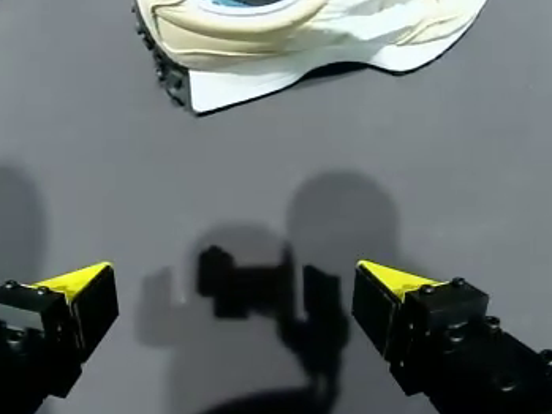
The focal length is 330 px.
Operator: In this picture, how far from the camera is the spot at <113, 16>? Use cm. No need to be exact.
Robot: 24 centimeters.
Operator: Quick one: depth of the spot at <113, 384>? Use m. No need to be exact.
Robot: Looks like 0.20 meters.
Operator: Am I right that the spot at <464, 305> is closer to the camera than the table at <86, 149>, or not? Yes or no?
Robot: Yes.
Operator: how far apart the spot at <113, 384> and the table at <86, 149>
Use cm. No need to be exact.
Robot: 18 centimeters
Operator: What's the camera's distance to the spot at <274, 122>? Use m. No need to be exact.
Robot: Approximately 0.22 meters.
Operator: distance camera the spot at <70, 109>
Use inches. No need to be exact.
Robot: I'd estimate 9 inches.
